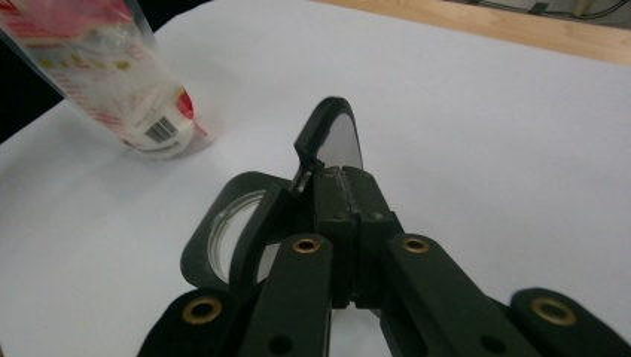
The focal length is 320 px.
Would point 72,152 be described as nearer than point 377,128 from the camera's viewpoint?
No

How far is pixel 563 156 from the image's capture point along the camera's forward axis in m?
0.23

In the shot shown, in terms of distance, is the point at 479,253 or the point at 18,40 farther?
the point at 18,40

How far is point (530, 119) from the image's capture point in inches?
10.24

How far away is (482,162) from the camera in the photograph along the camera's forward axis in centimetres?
25.1

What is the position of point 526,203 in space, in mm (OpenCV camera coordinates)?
(147, 17, 224)

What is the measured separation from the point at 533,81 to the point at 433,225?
166 millimetres

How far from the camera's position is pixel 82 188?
0.36 metres

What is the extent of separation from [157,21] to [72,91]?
345mm

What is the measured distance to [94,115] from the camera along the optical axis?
1.012ft

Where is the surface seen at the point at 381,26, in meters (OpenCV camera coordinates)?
(0.079, -0.181, 0.382)

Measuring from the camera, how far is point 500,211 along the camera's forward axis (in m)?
0.23

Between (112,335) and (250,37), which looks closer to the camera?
(112,335)

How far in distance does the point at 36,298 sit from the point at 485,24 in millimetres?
539

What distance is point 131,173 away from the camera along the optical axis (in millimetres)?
352

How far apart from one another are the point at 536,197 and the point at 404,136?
0.360 feet

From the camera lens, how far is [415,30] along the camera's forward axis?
363mm

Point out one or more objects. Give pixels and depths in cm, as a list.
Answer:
- pouch [110, 82]: 26.3 cm
